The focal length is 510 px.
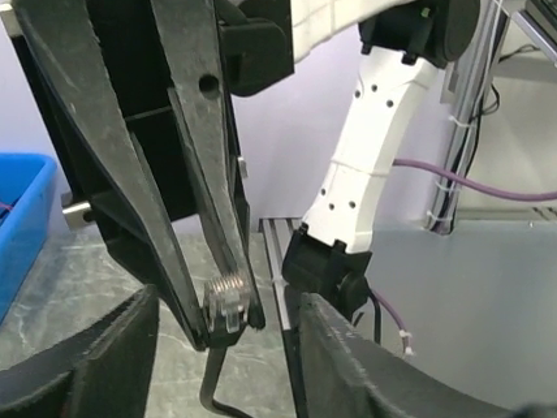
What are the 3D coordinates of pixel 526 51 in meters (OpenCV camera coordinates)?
(0.360, -0.228, 0.775)

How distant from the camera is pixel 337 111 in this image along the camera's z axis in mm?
795

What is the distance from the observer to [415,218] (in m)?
0.897

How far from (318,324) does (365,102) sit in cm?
39.9

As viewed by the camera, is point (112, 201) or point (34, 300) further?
point (34, 300)

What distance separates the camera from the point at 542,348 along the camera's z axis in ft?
2.093

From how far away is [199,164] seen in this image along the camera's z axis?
16.3 centimetres

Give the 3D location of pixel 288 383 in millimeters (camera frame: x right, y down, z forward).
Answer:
(11, 192, 552)

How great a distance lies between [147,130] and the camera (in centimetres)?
19.4

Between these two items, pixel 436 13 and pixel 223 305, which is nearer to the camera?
pixel 223 305

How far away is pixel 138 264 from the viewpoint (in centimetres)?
18.6

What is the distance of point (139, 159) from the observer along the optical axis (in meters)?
0.161

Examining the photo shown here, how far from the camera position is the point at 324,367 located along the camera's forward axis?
101 mm

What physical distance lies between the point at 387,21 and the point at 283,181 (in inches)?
15.64

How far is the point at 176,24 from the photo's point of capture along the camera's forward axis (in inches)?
6.54

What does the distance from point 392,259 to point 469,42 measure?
0.378 metres

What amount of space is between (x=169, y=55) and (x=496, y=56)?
2.229 ft

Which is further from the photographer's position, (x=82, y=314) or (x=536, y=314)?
(x=536, y=314)

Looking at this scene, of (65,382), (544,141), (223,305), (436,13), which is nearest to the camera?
(65,382)

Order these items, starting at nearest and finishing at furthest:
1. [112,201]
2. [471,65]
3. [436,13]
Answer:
[112,201]
[436,13]
[471,65]

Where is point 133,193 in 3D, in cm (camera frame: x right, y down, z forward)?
(-4.6, -0.5, 15.9)

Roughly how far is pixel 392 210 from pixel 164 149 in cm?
72.8

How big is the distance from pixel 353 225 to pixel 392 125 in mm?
100
